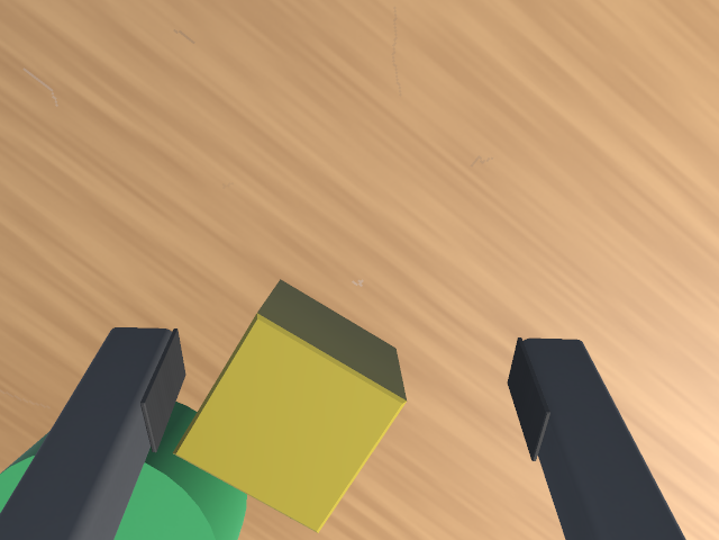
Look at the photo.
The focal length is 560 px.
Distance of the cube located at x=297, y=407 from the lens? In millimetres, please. 99 mm.
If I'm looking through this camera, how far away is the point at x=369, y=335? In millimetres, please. 125 mm.
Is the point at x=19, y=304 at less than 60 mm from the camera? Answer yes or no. No.
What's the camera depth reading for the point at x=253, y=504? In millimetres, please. 137 mm.
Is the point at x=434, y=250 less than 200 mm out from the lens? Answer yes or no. Yes.
